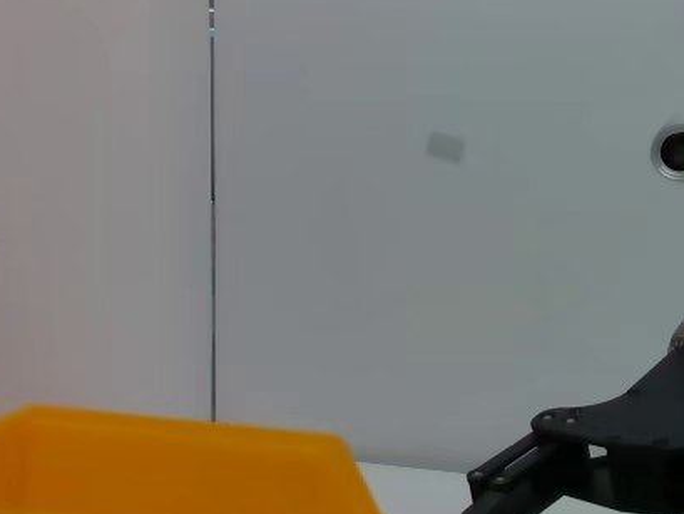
camera depth of point (x=459, y=350):
0.82 m
distance between point (x=122, y=213) and point (x=313, y=288):
0.18 m
more distant: point (x=122, y=213) or point (x=313, y=288):
Point (x=313, y=288)
point (x=502, y=164) distance from lens:
0.80 m
